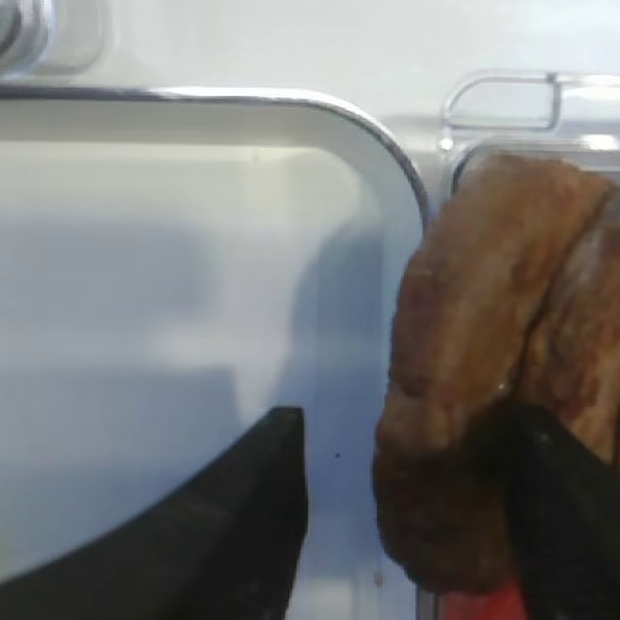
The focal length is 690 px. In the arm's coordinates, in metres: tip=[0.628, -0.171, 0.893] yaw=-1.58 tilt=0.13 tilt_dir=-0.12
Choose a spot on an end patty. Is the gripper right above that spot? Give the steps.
End patty: at (472, 367)
Where the gripper would land: (409, 459)
Gap right in the picture ~ 0.010 m
Gap up in the picture ~ 0.019 m
Picture right, in the arm's axes = (cos(yaw), sin(yaw)) = (cos(-1.58), sin(-1.58)) = (-0.009, -1.000)
Picture up, in the arm's axes = (-sin(yaw), cos(yaw)) = (1.000, -0.009)
Move = gap right * picture right + gap up * picture up = 0.010 * (-0.009, -1.000) + 0.019 * (1.000, -0.009) = (0.019, -0.010) m
Goal = tip + move = (0.628, -0.171) + (0.019, -0.010) = (0.647, -0.181) m
Distance to move = sqrt(0.019**2 + (-0.010)**2) = 0.021 m
Lined up (within 0.02 m)? 0.021 >= 0.02, so no
